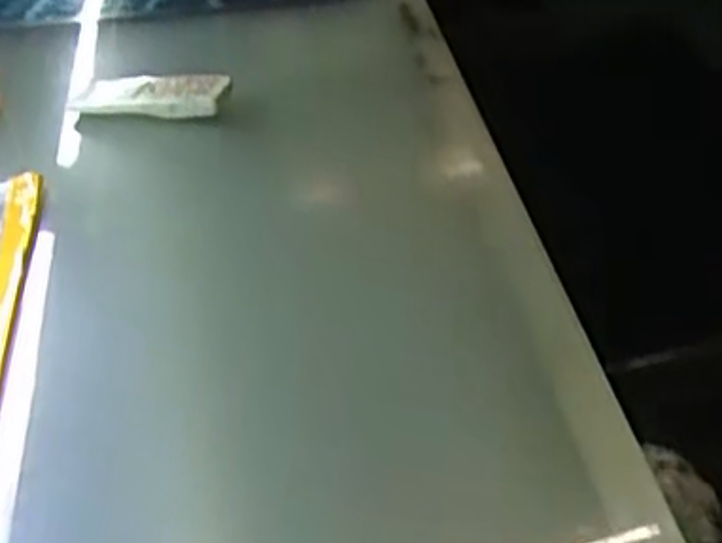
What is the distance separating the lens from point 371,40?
107.1 cm

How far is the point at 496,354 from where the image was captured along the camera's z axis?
77.4 centimetres

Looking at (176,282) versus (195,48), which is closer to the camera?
(176,282)

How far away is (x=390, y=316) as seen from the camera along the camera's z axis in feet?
3.058

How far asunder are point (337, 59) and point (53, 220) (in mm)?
367

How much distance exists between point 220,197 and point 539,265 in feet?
1.086

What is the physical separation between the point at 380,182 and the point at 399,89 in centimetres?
10.3

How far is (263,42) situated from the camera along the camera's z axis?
3.672 feet

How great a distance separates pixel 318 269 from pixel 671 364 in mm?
681

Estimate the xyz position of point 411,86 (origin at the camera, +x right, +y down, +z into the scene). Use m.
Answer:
(0.052, -0.191, 1.082)

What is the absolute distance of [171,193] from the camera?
0.937 metres

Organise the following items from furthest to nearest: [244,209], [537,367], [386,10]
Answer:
[386,10] > [244,209] > [537,367]

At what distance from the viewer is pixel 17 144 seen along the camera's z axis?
102.8cm

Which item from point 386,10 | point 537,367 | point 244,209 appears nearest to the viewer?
point 537,367

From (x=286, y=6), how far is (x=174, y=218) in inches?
10.91

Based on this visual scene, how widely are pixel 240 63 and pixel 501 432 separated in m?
0.576

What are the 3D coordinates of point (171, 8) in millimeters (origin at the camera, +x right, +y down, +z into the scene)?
(-196, -271, 1086)

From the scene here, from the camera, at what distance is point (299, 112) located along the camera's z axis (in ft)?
3.783

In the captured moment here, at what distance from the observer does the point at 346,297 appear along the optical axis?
937mm

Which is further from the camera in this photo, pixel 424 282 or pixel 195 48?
pixel 195 48

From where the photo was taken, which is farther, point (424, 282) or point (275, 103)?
point (275, 103)

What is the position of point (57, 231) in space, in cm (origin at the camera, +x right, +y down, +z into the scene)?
(-33.0, -4.3, 115.9)

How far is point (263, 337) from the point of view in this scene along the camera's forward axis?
92.8cm
